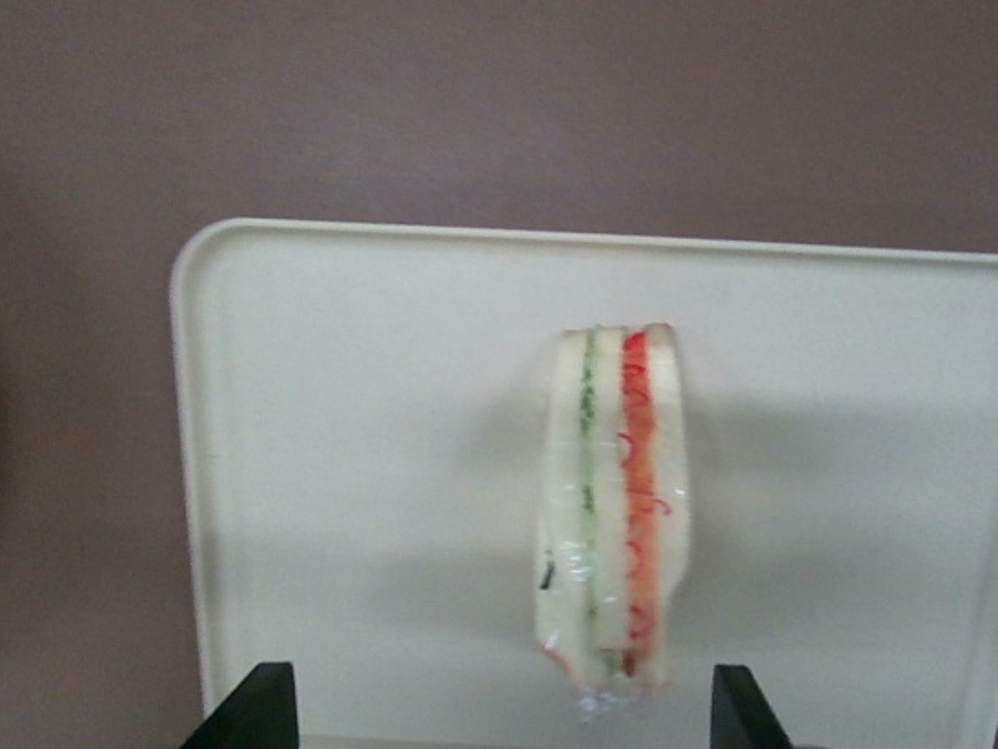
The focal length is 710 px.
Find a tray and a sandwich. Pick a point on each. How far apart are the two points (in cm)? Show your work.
Tray: at (323, 456), depth ≈ 31.8 cm
Sandwich: at (614, 511), depth ≈ 25.4 cm
Difference in the image plane ≈ 12.8 cm
Depth difference = 31.8 - 25.4 = 6.4 cm
Total distance = √(difference in the image plane² + depth difference²) = √(12.8² + 6.4²) = 14.3 cm
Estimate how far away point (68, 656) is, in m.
0.35
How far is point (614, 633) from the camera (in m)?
0.25
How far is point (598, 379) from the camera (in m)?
0.27
